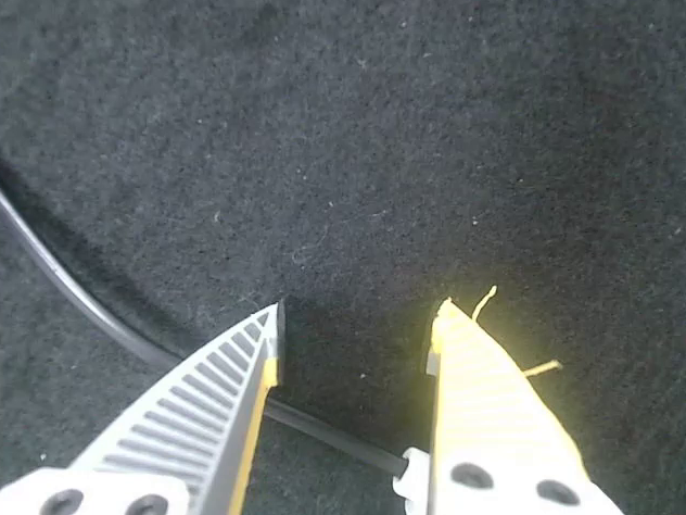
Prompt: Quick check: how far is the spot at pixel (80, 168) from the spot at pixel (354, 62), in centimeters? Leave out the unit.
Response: 7.3

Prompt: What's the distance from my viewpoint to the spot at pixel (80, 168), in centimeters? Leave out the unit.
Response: 12.1

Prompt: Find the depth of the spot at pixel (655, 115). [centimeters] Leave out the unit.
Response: 12.8

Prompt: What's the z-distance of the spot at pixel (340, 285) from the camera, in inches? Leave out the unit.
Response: 5.1

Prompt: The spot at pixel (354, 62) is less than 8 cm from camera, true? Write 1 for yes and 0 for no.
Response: 0

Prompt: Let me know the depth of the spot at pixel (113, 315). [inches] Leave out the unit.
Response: 4.9

